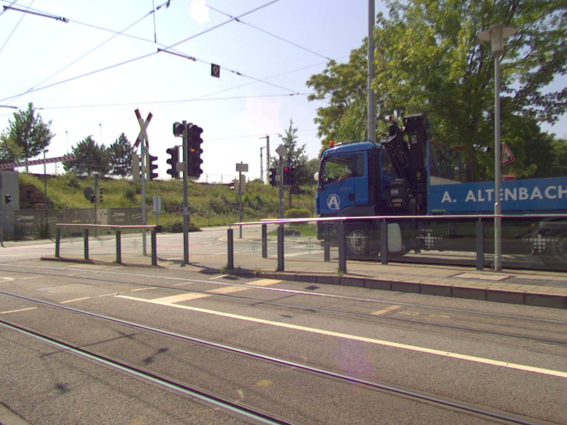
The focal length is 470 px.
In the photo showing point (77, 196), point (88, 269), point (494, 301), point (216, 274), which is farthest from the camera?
point (77, 196)

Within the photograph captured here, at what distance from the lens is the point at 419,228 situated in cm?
1117

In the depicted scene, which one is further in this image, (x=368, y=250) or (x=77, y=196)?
(x=77, y=196)

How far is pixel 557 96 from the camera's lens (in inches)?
528

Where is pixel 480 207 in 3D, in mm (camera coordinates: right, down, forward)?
(4178, -109, 10247)

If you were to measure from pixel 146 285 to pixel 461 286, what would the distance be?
230 inches

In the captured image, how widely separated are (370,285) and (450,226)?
3.44m

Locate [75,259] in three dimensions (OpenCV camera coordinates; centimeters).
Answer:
(-662, 147, 1433)

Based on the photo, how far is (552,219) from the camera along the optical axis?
9518 millimetres

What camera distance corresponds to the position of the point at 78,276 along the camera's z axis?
37.0ft

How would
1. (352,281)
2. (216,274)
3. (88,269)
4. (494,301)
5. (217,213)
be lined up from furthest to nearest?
1. (217,213)
2. (88,269)
3. (216,274)
4. (352,281)
5. (494,301)

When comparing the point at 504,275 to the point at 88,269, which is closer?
the point at 504,275

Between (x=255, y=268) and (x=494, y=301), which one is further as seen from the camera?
(x=255, y=268)

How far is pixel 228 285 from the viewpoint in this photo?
350 inches

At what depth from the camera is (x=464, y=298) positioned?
7.17m

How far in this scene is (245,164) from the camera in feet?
75.7

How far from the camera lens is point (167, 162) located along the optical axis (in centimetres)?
1229

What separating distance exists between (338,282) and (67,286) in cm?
553

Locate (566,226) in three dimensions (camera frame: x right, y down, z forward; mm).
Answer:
(5286, 259, 9115)

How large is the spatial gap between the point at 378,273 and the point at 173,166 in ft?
20.7

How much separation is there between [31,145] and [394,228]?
50280 millimetres

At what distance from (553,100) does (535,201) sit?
202 inches

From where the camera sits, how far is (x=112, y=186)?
184 ft
